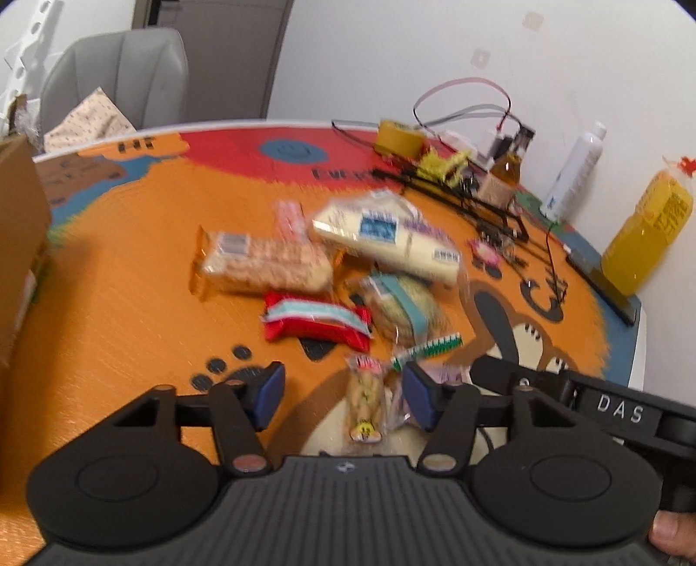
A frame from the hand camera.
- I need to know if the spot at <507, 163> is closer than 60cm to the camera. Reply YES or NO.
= YES
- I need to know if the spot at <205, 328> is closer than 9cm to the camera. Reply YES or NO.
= NO
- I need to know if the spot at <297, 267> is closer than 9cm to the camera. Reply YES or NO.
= NO
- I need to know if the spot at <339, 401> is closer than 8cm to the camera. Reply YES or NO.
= NO
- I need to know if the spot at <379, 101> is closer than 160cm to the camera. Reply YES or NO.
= YES
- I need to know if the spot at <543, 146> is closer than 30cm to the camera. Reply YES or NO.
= NO
